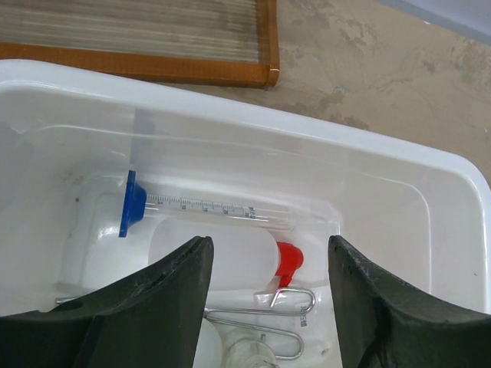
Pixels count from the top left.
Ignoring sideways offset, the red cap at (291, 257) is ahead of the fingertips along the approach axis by 9.0 centimeters.
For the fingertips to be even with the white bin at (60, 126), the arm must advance 6.7 centimeters.
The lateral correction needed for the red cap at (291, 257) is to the right.
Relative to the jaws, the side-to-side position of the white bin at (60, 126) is 11.9 centimeters left.
